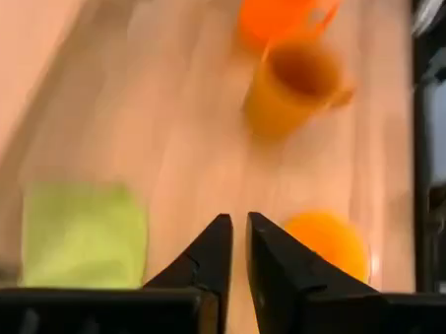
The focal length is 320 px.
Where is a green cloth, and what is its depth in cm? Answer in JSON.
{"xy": [83, 234], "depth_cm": 28.4}
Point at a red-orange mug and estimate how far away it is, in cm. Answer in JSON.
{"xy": [284, 12], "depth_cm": 38.9}
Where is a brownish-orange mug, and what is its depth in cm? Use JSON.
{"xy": [294, 81], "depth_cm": 38.9}
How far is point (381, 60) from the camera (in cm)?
48.7
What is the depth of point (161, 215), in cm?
34.3
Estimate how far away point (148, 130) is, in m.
0.37
